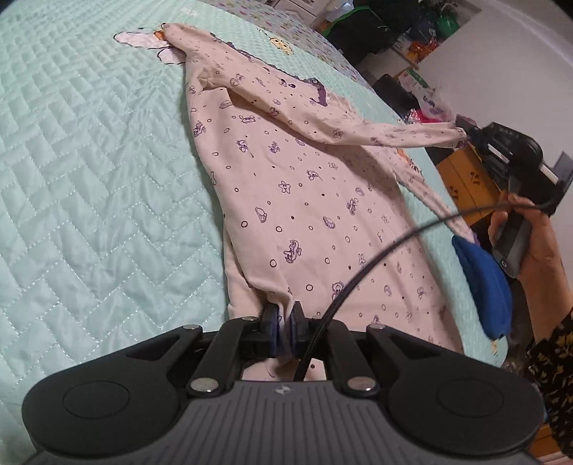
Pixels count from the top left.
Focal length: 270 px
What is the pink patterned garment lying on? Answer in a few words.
A pale green quilted cover
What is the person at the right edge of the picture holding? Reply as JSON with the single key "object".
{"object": "a black hand-held gripper"}
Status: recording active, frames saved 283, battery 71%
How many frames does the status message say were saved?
283 frames
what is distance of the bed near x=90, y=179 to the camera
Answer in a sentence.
The bed near x=90, y=179 has a depth from the camera of 116 millimetres.
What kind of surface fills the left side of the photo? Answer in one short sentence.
It is a pale green quilted fabric surface.
